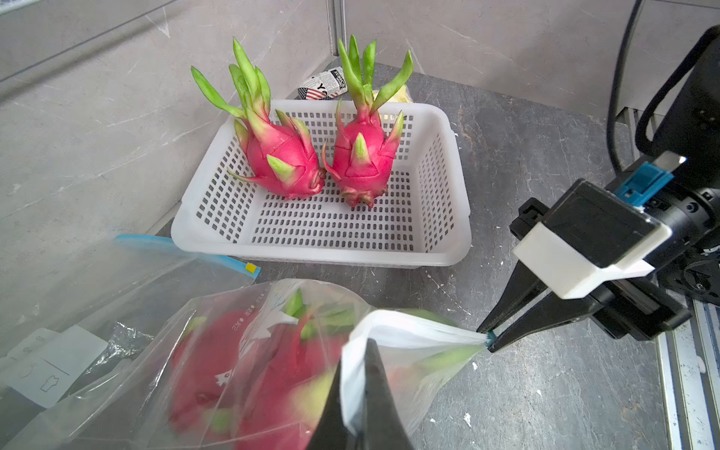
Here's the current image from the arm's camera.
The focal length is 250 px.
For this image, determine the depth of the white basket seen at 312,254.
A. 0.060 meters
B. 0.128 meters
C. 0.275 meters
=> C
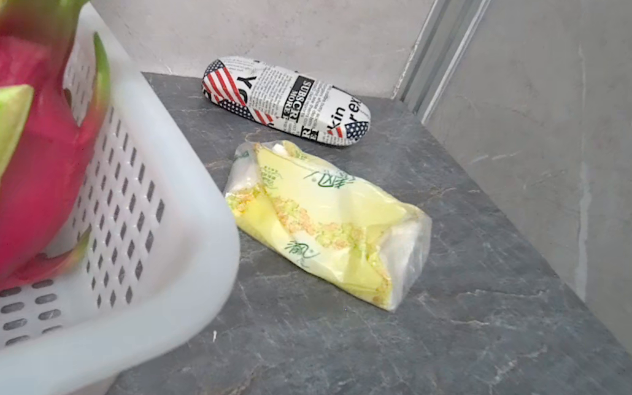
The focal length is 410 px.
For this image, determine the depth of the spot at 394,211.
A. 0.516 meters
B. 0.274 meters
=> B
